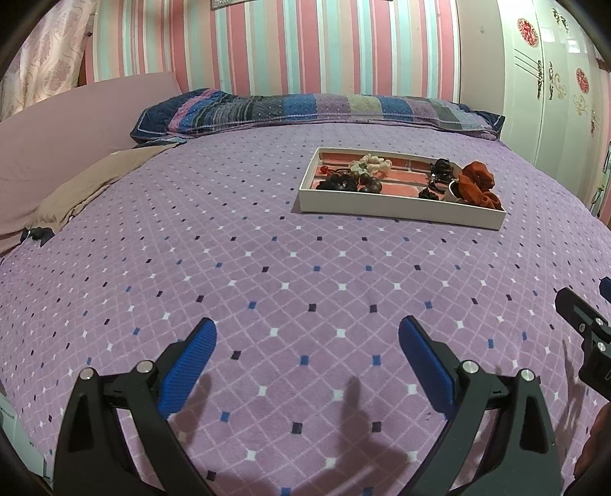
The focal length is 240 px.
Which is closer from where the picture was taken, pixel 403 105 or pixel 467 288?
pixel 467 288

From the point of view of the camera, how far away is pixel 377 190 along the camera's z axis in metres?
0.344

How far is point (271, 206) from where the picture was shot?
0.346 metres

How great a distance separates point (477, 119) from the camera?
956 millimetres

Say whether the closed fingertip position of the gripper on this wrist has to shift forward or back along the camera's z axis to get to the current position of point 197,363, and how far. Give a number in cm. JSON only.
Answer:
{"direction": "back", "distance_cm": 4.3}

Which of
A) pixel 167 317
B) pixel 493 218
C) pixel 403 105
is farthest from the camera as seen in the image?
pixel 403 105

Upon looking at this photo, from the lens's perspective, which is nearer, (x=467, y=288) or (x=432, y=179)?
(x=467, y=288)

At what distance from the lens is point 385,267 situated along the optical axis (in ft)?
0.749

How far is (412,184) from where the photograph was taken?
40.1 cm

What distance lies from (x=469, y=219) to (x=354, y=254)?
7.74 inches

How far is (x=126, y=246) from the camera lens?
27.9cm

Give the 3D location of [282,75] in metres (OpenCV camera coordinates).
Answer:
(-0.174, -1.261, 1.350)

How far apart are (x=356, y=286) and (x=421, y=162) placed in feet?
1.314

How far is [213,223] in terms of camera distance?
312mm

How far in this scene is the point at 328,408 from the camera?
0.127 metres

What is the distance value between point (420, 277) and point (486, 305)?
77 mm

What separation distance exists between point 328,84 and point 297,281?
168.9 cm

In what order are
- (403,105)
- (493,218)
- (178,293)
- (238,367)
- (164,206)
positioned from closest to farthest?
(238,367) < (178,293) < (493,218) < (164,206) < (403,105)

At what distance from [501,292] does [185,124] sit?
4.659 ft

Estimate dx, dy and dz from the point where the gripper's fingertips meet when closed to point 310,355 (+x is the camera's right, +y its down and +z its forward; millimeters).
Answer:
(3, 41, 28)

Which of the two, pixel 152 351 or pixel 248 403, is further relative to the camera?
pixel 152 351

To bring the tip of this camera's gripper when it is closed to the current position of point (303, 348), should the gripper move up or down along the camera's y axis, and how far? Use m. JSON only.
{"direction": "down", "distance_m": 0.038}

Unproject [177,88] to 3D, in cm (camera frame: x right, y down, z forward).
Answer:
(-103.2, -129.9, 133.9)

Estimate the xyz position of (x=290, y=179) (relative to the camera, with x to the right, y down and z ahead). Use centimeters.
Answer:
(-2.9, -13.4, 42.8)

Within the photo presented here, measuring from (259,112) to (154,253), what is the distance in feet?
3.288

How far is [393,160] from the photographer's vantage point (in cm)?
46.9

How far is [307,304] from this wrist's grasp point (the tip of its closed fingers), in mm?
67
